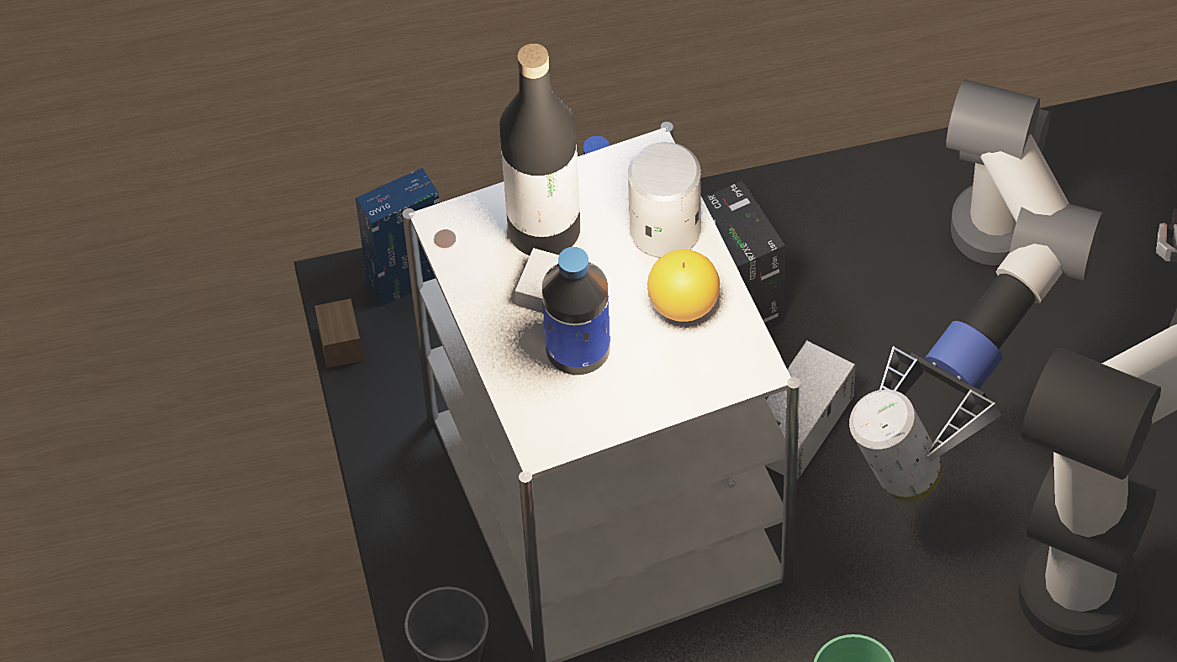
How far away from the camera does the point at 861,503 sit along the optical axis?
4.292m

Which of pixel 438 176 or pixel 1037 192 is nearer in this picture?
pixel 1037 192

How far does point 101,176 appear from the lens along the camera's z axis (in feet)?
18.743

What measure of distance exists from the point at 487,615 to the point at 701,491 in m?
0.266

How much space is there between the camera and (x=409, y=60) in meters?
5.811

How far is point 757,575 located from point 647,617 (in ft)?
0.434

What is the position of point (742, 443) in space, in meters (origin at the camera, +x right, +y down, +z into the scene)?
(0.161, 0.117, 4.010)

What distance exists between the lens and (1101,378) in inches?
147.33

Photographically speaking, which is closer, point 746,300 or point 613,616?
point 746,300

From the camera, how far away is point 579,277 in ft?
12.408

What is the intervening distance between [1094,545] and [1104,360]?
0.412 m

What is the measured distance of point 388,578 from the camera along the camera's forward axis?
4.257 meters

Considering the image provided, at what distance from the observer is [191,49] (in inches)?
229.65

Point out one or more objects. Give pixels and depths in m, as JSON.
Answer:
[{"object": "can", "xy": [664, 198], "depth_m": 3.882}, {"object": "bottle", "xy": [576, 313], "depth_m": 3.803}]

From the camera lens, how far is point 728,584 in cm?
423.1

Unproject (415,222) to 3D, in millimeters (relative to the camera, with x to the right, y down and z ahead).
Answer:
(-180, -113, 4005)

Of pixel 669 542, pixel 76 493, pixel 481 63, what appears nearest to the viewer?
pixel 669 542

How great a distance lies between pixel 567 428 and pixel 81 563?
1.661 meters
